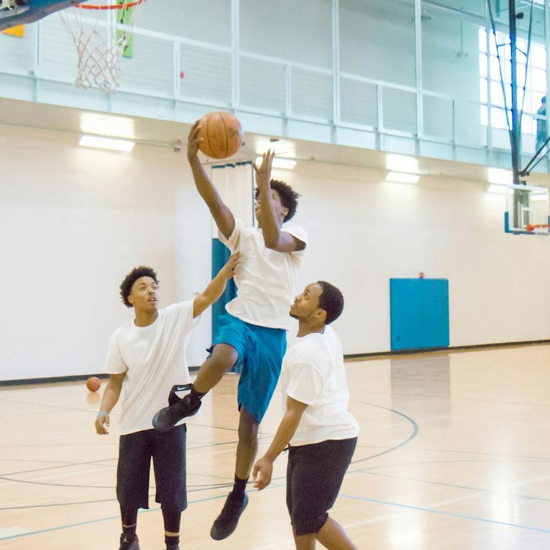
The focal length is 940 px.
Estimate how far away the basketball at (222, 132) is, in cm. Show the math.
Opposite edges: (219, 110), (219, 159)
True size ~ 23.9 cm
Apparent size = 159 - 110 = 49 px
Depth = focal length * true size / apparent size = 940 * 23.9 / 49 = 458.5 cm
